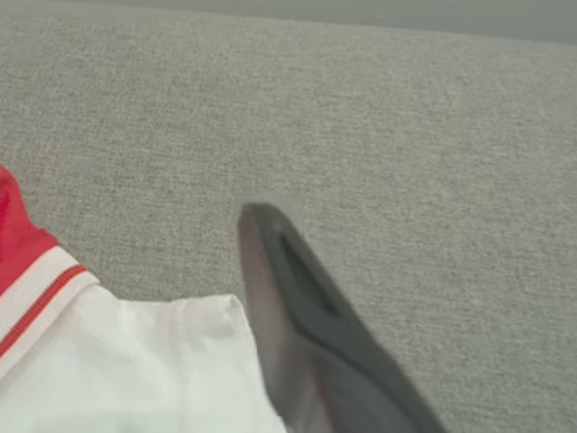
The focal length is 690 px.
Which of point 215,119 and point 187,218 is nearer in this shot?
point 187,218

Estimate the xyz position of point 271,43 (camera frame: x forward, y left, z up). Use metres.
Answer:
(0.371, 0.008, 0.091)

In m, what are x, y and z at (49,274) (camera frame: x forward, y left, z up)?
(0.192, 0.068, -0.018)

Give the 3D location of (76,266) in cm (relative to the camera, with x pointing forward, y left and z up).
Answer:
(19.7, 6.1, -1.6)

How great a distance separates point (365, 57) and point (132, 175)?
165mm

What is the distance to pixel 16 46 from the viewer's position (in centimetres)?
31.5

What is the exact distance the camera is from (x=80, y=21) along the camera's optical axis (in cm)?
35.5

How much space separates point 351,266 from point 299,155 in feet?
0.193

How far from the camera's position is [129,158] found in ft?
0.855

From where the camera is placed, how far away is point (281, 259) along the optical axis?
97 mm

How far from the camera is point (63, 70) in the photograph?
0.997ft

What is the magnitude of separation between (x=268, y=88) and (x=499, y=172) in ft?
0.323

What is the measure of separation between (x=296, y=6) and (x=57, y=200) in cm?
40.9

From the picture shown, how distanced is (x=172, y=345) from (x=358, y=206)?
0.331ft

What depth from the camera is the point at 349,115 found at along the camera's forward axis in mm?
316

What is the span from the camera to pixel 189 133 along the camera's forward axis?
0.924 ft

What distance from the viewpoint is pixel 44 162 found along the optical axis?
24.8 centimetres

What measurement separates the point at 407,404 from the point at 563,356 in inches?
6.80

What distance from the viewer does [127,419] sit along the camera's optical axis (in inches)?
7.01
